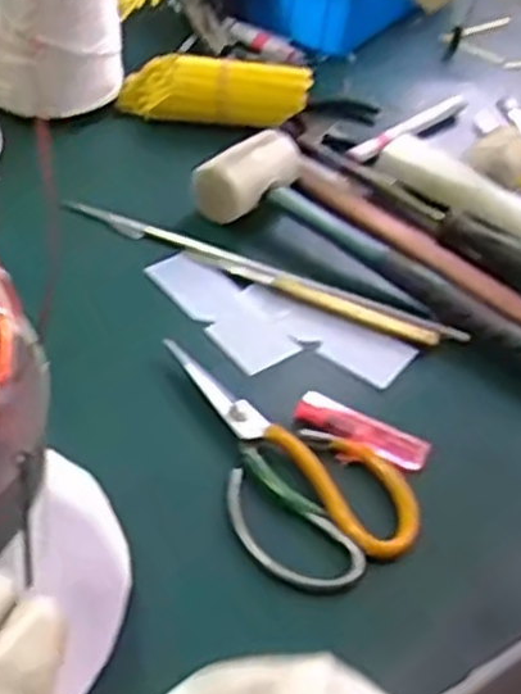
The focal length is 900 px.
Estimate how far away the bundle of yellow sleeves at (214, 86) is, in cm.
74.8
